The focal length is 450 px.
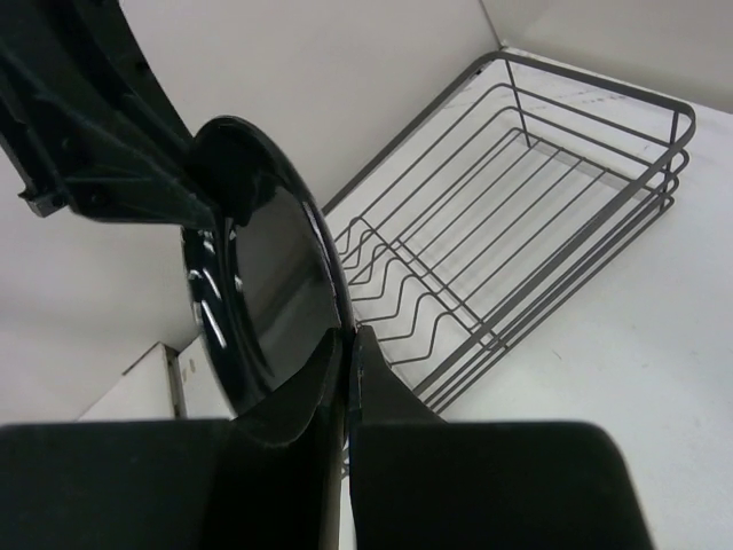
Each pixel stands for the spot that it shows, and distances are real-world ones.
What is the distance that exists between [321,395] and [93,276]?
686 mm

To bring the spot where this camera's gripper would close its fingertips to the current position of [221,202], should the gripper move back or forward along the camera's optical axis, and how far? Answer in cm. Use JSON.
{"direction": "forward", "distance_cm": 5.9}

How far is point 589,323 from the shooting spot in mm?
390

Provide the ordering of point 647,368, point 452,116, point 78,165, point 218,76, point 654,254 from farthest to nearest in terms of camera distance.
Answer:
point 452,116 > point 218,76 > point 654,254 > point 647,368 > point 78,165

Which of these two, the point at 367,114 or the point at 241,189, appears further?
the point at 367,114

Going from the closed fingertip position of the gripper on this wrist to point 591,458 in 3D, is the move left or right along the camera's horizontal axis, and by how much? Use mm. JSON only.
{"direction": "right", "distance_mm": 21}

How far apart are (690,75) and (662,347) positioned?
0.280 meters

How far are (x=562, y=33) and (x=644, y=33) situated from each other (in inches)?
4.79

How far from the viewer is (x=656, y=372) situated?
0.344 meters

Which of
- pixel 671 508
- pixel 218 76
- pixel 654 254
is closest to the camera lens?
pixel 671 508

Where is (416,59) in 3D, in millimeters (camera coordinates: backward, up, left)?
(-654, 318, -69)

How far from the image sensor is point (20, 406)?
736mm

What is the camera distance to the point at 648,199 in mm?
397

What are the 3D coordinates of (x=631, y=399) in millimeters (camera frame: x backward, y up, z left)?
(-344, -93, -202)

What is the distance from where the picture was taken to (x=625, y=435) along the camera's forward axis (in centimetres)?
33.4

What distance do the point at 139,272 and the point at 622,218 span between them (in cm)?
63.8

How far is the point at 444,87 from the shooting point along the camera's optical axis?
69.5cm

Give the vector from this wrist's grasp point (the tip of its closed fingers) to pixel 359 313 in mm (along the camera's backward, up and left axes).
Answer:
(-399, -23, 6)

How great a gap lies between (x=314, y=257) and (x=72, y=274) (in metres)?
0.619

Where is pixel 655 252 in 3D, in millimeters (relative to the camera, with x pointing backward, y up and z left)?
(-389, 22, -249)

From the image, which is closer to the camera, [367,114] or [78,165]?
[78,165]

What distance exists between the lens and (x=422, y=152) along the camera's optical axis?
0.636 m

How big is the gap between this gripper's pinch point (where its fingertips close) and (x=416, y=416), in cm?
7.4

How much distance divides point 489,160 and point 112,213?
43.8 cm

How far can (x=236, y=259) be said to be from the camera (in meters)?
0.213

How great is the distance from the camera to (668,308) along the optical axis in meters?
0.361

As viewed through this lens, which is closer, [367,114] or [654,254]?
[654,254]
